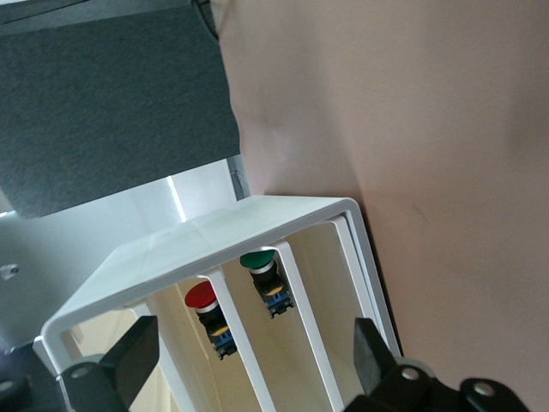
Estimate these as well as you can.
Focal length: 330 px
fingertips to the red-capped button located at (202,299) under 400 millimeters? Yes or no? Yes.
